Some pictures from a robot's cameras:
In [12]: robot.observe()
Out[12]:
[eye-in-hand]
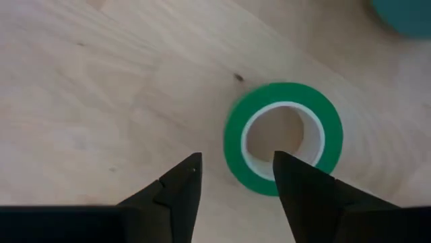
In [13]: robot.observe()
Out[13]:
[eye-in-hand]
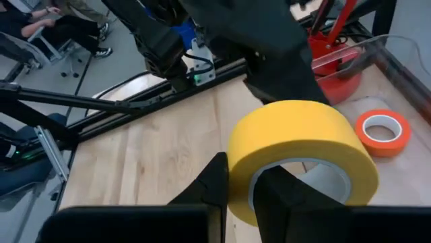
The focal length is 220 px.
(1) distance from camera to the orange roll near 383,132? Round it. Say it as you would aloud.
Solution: twelve inches
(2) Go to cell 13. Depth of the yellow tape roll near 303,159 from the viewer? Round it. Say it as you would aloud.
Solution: three inches
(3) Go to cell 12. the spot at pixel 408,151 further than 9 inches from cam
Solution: no
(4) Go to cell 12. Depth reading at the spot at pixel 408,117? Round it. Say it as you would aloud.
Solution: five inches
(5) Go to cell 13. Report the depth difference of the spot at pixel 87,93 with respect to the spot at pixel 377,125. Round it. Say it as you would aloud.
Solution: eighty-eight inches
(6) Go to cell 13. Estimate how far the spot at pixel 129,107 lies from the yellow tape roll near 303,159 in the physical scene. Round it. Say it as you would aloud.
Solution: twenty inches
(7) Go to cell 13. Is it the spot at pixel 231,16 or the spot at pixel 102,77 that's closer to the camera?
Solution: the spot at pixel 231,16
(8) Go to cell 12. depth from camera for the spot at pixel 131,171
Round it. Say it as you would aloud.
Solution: six inches
